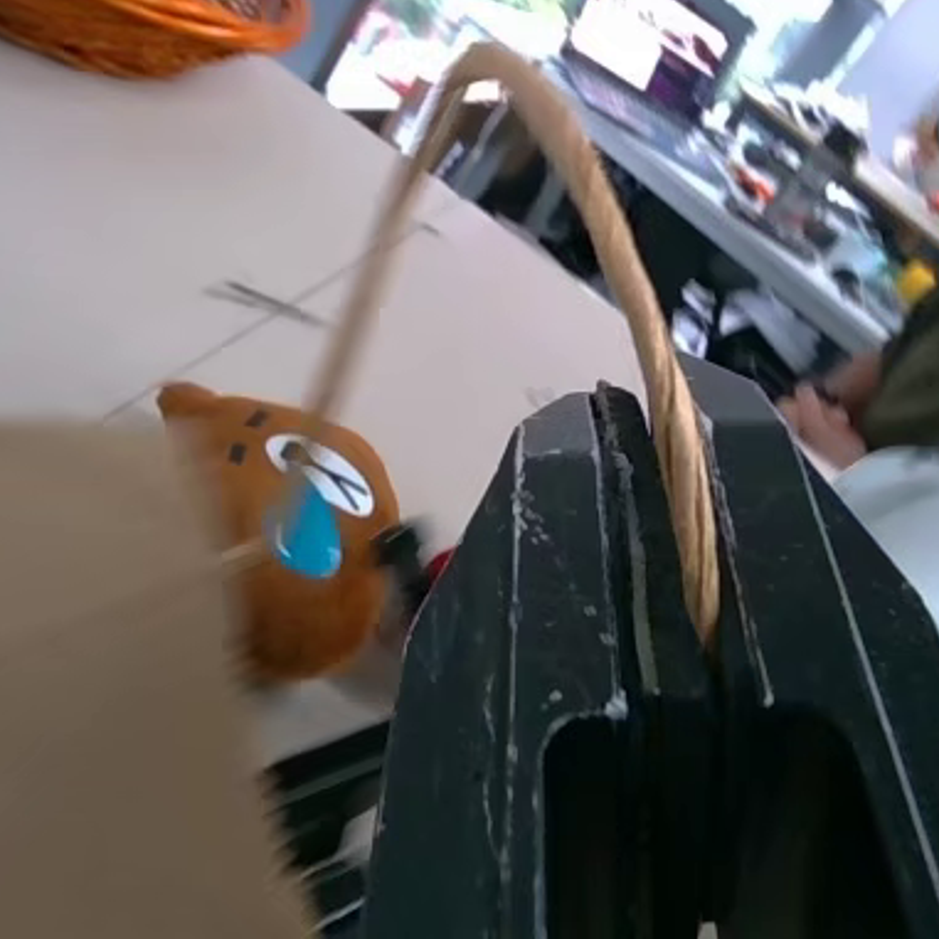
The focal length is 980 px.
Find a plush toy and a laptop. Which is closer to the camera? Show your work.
Plush toy: pixel (326, 545), depth ~ 28.1 cm
Laptop: pixel (644, 57), depth ~ 159.9 cm
Depths: 28.1 < 159.9
Closer to the camera: plush toy
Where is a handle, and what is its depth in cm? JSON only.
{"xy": [533, 99], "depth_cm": 8.2}
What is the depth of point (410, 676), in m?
0.061
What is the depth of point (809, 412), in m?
1.023
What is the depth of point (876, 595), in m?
0.063
